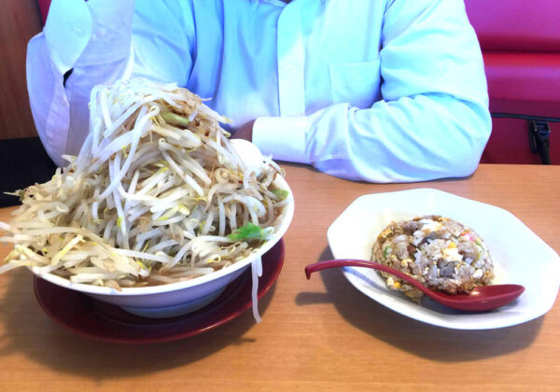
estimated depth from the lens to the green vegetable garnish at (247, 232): 17 inches
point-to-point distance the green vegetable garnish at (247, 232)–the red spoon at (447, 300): 7 inches
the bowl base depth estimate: 17 inches
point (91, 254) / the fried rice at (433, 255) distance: 11 inches
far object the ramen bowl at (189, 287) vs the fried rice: The fried rice
